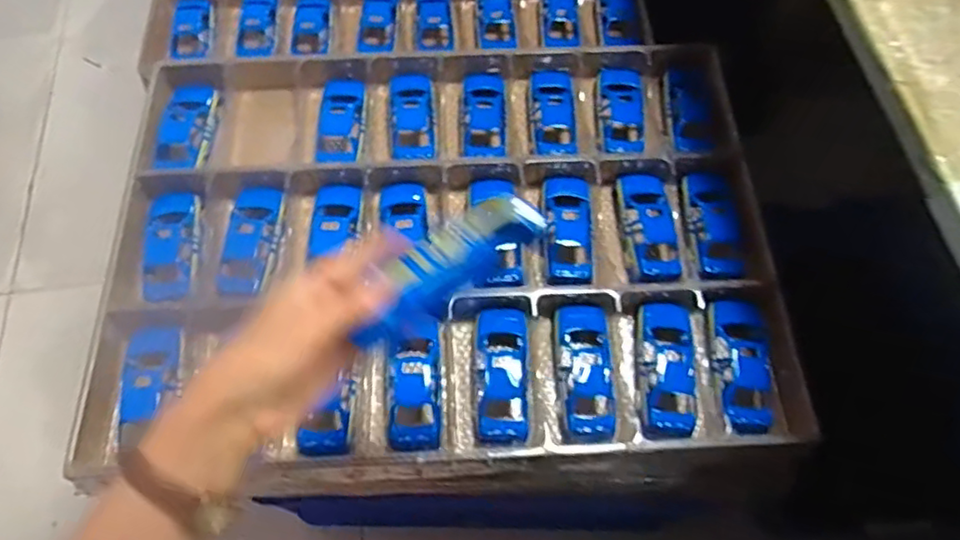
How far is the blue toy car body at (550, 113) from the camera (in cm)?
71.2
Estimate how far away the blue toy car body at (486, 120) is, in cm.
70.5
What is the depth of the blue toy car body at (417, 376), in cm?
58.0
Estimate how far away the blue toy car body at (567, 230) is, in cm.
64.9
